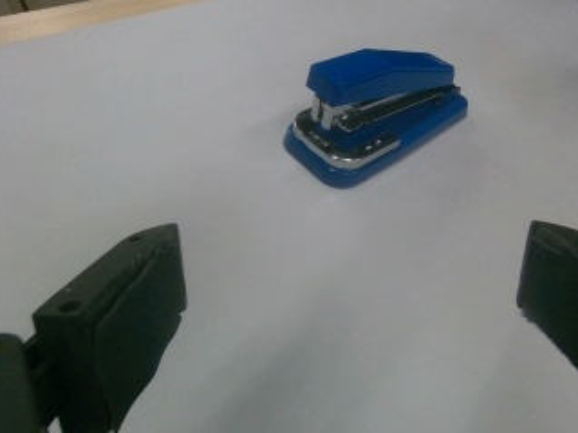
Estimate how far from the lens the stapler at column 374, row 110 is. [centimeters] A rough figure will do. About 23 centimeters.
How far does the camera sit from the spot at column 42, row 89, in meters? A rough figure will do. About 0.27 meters.
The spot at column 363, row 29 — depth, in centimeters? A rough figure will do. About 36 centimeters.
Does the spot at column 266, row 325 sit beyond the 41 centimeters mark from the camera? No.
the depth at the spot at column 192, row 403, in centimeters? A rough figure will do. About 14 centimeters.
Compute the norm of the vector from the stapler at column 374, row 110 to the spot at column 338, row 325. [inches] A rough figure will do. About 5 inches.
